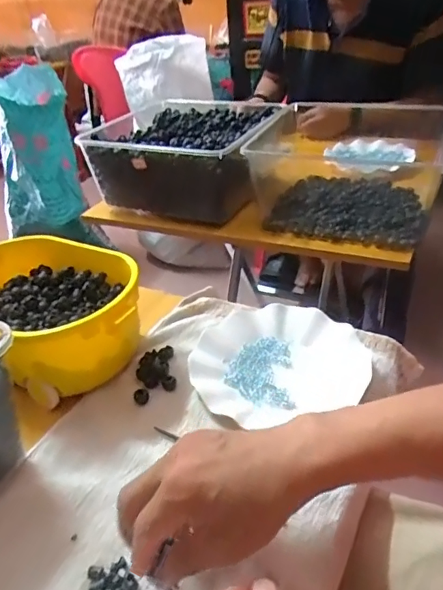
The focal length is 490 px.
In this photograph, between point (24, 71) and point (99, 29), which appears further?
point (99, 29)

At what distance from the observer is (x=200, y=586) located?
1.172ft

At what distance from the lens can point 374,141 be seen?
1.039 metres

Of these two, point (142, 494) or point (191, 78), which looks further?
point (191, 78)

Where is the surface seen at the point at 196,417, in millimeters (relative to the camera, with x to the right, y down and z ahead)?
(-25, 122, 493)

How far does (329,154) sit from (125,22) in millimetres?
1154

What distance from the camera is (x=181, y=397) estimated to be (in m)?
0.525

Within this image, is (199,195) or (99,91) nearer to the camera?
(199,195)

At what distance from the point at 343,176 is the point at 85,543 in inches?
31.73

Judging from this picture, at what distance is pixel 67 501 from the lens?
420mm

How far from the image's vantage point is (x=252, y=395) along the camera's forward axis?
502 millimetres

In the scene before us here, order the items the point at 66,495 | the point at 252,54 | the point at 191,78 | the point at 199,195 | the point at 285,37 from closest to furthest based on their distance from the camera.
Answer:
1. the point at 66,495
2. the point at 199,195
3. the point at 285,37
4. the point at 191,78
5. the point at 252,54

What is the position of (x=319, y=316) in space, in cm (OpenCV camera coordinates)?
(11.4, 2.6, 57.8)

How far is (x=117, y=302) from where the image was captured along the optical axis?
1.592 feet

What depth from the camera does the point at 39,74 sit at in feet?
5.304

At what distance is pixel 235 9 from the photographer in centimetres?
182.1

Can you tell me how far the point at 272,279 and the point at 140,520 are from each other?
1.308 m

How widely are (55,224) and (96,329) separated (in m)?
1.254

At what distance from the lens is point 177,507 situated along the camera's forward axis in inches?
11.97

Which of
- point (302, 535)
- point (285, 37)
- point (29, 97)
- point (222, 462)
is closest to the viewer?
point (222, 462)

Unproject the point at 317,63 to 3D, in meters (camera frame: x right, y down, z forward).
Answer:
(0.254, -0.610, 1.295)

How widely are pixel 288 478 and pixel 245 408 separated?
177mm

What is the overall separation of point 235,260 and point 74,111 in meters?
1.876
